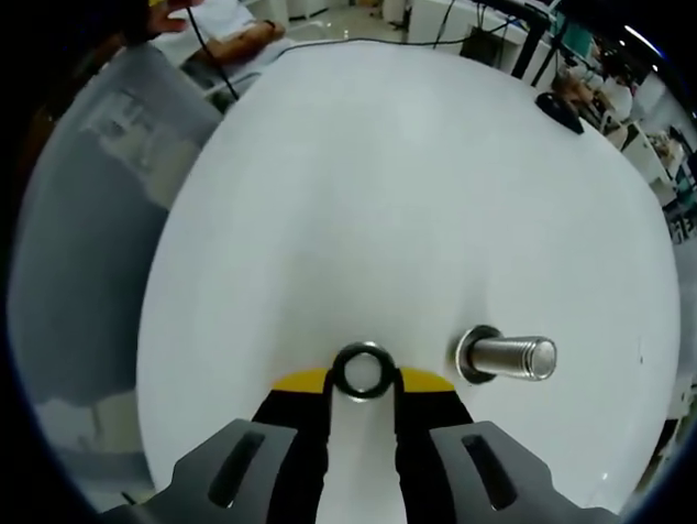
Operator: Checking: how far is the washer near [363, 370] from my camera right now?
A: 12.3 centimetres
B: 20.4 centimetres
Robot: A: 12.3 centimetres
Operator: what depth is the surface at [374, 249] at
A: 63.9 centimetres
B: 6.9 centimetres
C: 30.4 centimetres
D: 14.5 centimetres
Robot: D: 14.5 centimetres
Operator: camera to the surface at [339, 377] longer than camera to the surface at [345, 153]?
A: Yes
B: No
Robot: B: No
